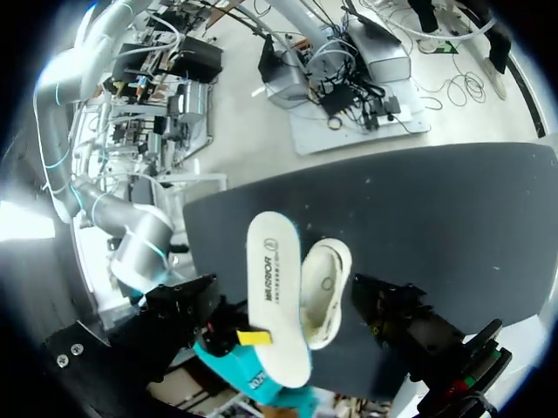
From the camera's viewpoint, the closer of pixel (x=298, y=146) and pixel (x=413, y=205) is pixel (x=413, y=205).
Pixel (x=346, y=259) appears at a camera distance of 297 millimetres.
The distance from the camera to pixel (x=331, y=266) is 300 millimetres.
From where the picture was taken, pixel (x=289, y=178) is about 362 millimetres away.
